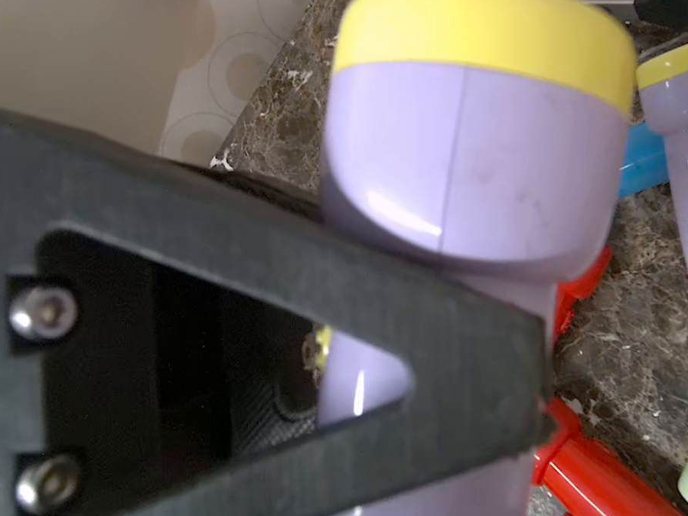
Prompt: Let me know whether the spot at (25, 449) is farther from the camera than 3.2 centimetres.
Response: Yes

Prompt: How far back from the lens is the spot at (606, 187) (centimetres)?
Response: ~6.3 centimetres

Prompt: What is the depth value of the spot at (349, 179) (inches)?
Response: ~2.7 inches

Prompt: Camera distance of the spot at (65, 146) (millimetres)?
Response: ~65 millimetres

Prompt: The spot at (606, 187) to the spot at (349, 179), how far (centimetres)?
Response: ~3.3 centimetres

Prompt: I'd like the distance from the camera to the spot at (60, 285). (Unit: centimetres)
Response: ~7.0 centimetres

